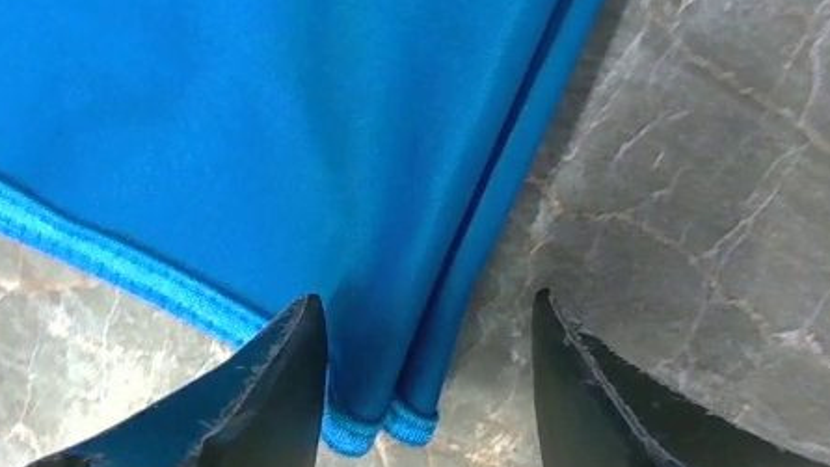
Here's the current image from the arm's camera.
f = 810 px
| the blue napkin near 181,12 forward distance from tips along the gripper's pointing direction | 4.7 cm |
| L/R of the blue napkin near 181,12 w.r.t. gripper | Left |
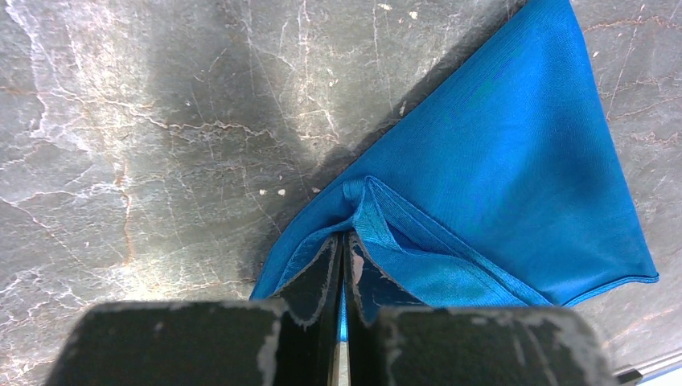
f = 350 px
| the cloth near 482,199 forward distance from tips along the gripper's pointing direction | 2.7 cm |
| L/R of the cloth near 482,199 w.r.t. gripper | Right |
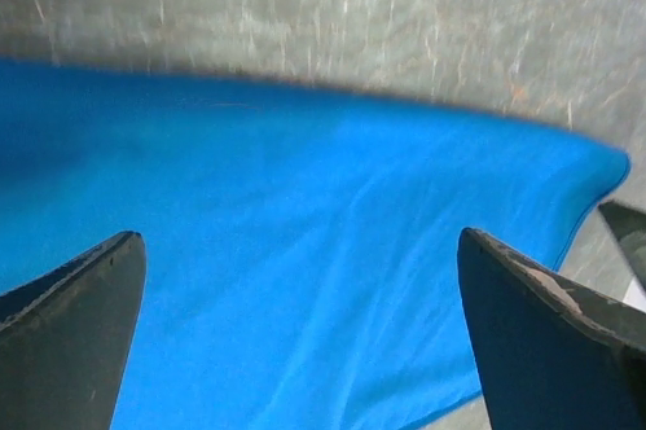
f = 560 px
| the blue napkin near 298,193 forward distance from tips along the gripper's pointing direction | 6.3 cm |
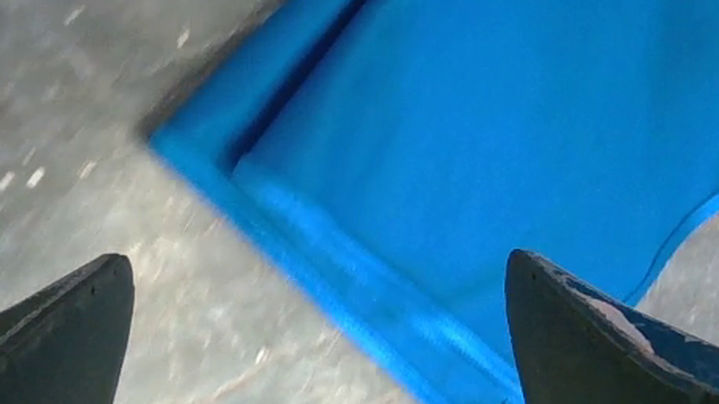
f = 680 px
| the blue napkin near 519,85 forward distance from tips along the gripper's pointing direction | 11.3 cm |
